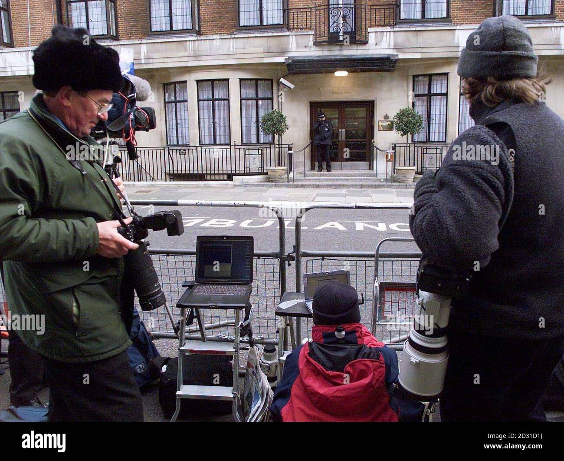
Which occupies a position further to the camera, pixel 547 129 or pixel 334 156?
pixel 334 156

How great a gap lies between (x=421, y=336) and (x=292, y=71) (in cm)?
1687

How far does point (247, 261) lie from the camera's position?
329 cm

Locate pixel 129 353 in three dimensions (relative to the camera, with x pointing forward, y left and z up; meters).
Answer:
(3.33, 1.09, -0.88)

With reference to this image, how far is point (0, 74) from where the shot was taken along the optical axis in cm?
1967

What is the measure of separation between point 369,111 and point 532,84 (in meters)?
17.7

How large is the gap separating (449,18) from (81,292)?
18.8m

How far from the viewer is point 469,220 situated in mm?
1598

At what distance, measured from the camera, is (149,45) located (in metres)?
18.4

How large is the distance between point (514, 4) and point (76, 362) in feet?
65.5

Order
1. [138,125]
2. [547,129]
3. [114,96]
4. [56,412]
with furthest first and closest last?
[138,125], [114,96], [56,412], [547,129]

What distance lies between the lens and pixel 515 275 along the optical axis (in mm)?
1742

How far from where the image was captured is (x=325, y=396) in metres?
2.21

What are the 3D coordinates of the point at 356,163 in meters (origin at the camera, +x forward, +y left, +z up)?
(19.27, -3.09, 2.76)

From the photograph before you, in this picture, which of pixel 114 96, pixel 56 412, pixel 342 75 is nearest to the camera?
pixel 56 412

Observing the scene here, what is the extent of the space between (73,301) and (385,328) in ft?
9.75

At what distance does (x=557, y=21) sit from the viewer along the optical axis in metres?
17.1

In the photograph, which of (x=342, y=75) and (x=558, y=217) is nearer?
(x=558, y=217)

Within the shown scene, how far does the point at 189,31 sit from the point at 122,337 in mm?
18696

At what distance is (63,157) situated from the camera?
192 cm

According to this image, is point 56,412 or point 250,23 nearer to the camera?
point 56,412

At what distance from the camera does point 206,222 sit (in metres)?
10.3

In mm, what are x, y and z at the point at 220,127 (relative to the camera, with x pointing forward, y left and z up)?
(19359, 2568, 4254)
